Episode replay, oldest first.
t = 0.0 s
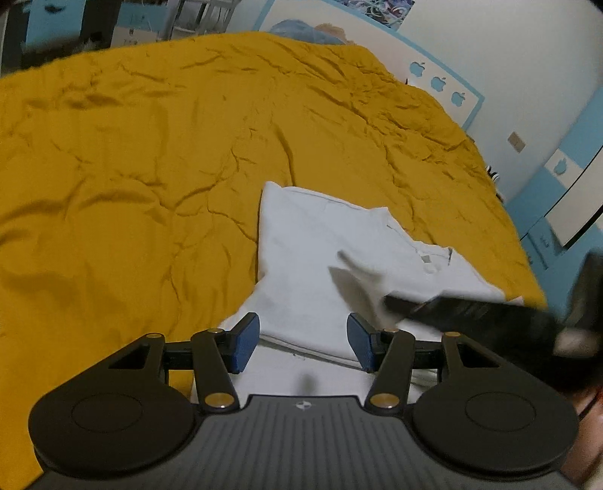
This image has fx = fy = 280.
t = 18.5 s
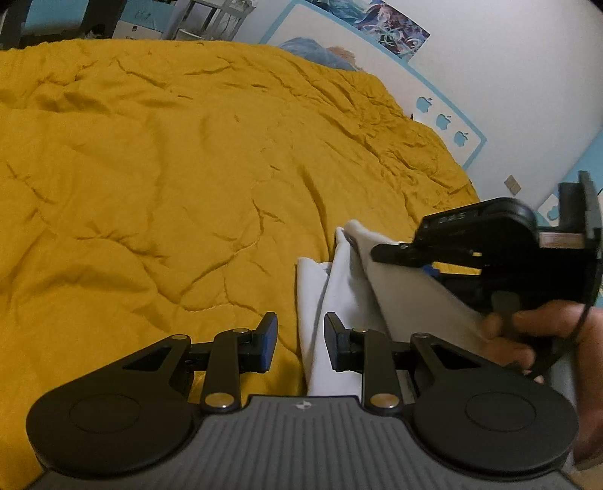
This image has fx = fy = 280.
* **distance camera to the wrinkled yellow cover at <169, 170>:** 25 cm
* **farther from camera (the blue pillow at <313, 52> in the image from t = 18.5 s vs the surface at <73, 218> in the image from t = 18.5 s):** the blue pillow at <313, 52> in the image from t = 18.5 s
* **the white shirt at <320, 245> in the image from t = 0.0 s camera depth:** 32 cm
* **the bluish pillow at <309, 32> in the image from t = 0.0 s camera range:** 111 cm
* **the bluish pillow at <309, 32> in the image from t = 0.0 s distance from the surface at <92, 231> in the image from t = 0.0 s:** 145 cm
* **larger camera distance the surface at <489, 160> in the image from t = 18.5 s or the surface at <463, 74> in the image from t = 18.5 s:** the surface at <489, 160> in the image from t = 18.5 s
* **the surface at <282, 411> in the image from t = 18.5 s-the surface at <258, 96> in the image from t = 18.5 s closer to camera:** the surface at <282, 411> in the image from t = 18.5 s
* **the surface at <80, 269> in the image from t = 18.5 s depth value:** 14 cm
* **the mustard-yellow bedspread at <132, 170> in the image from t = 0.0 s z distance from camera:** 27 cm
